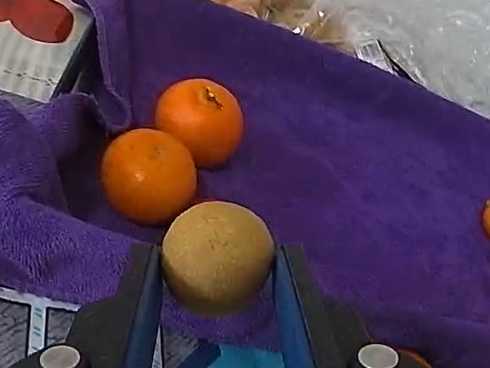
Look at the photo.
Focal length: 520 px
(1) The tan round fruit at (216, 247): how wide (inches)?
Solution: 1 in
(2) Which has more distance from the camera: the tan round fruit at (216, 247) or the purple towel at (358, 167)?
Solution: The purple towel
